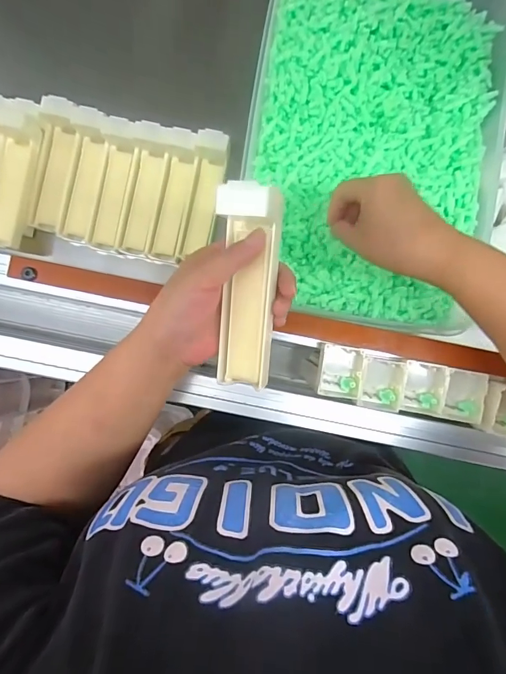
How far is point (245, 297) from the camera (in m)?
0.283
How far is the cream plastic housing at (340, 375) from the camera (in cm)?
36.9
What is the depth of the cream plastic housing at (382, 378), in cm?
36.3
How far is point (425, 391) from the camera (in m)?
0.350
